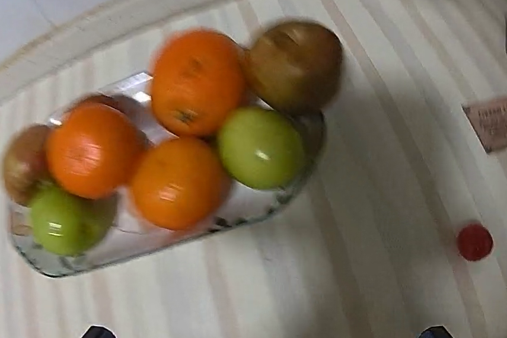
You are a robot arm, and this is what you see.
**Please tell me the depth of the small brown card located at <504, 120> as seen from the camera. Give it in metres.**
Approximately 0.257 m

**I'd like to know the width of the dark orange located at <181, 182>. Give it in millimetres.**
Approximately 60 mm

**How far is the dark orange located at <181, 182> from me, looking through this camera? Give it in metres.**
Approximately 0.214 m

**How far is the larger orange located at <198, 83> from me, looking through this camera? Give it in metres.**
Approximately 0.213 m

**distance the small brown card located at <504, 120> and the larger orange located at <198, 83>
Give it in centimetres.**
Approximately 25.4 cm

